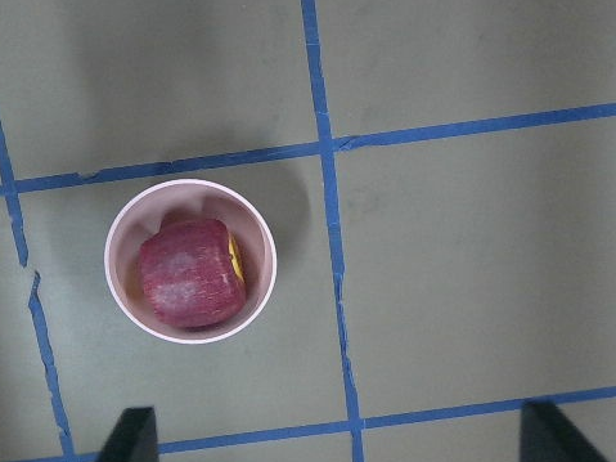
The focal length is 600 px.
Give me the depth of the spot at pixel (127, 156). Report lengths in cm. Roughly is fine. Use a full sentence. The spot at pixel (127, 156) is at a depth of 44 centimeters.
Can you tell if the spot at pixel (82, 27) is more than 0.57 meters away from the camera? no
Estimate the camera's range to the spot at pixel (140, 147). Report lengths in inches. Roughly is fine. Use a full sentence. The spot at pixel (140, 147) is at a depth of 17 inches.
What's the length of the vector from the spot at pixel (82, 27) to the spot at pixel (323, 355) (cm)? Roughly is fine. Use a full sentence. Taking depth into account, the spot at pixel (82, 27) and the spot at pixel (323, 355) are 31 centimeters apart.
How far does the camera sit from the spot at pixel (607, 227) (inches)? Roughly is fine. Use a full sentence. From where the picture was taken, the spot at pixel (607, 227) is about 19 inches away.
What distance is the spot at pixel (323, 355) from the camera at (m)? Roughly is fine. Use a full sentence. The spot at pixel (323, 355) is at a depth of 0.49 meters.
